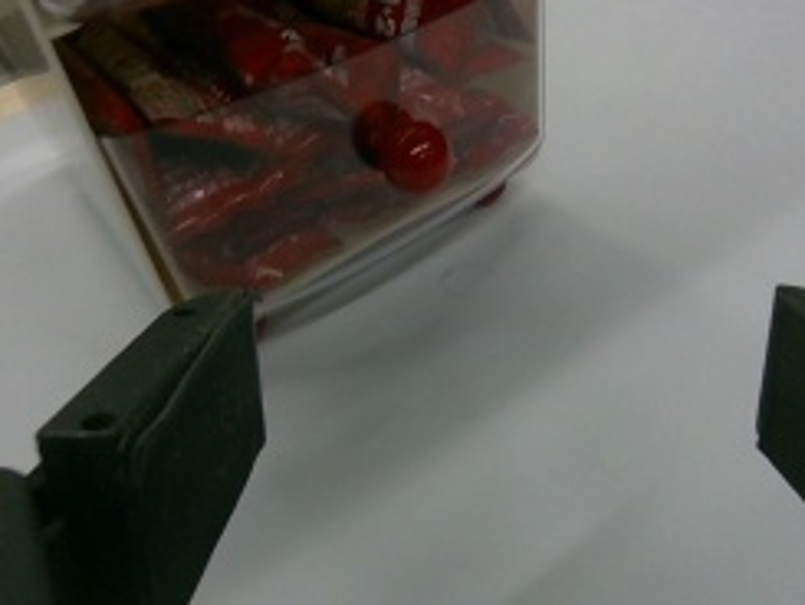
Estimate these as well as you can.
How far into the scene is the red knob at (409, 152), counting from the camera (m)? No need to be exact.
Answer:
0.17
